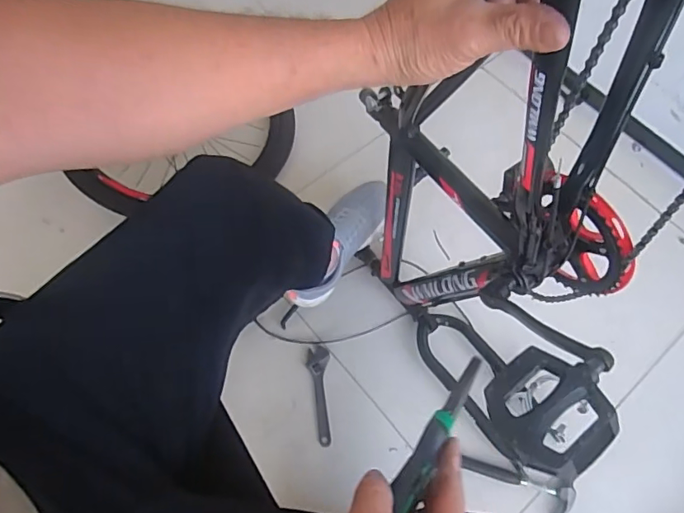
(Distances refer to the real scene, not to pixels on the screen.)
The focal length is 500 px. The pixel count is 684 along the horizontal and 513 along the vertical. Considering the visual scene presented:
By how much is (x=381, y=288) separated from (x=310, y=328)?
0.570 feet

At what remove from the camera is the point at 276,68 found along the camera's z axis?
319 mm

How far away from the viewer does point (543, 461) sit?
36.5 cm

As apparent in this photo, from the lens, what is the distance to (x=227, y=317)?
53.7 cm

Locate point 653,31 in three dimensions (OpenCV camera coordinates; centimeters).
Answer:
(23.8, -17.1, 36.7)

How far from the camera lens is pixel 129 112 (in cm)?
28.8

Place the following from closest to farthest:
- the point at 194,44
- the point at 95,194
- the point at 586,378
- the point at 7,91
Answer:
the point at 7,91 → the point at 194,44 → the point at 586,378 → the point at 95,194

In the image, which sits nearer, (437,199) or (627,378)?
(627,378)

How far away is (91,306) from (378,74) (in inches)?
13.79

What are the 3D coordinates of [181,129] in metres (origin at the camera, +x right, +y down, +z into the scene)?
(-0.095, -0.077, 0.309)

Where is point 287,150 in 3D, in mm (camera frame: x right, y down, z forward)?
(-134, -265, 1265)

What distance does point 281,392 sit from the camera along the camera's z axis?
0.998 metres

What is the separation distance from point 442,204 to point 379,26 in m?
0.861

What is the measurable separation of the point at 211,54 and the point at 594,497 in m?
0.976

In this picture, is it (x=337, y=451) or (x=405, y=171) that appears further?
(x=337, y=451)

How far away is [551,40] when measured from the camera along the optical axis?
0.276m

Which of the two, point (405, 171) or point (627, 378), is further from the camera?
point (627, 378)

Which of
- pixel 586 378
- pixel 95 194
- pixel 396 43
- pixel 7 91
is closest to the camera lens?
pixel 7 91

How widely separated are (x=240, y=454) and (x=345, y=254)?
1.456ft

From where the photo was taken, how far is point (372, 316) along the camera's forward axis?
1065 millimetres

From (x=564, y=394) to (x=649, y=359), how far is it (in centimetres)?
76.4

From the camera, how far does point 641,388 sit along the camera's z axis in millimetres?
973

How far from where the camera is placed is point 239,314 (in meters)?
0.544
